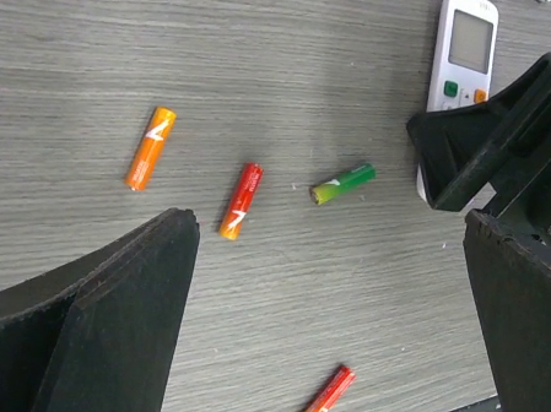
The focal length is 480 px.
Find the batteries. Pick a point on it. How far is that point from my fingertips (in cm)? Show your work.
Where the fingertips would meet: pixel (330, 226), depth ≈ 14.9 cm
Batteries: pixel (342, 183), depth ≈ 29.3 cm
Forward = object depth - fingertip depth = 29.3 - 14.9 = 14.4 cm
Right of the fingertips ≈ 0.4 cm
Down from the fingertips ≈ -0.8 cm
Total distance = √(forward² + right² + down²) = √(14.4² + 0.4² + (-0.8)²) = 14.4 cm
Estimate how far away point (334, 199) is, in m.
0.301
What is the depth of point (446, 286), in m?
0.351
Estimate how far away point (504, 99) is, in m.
0.241
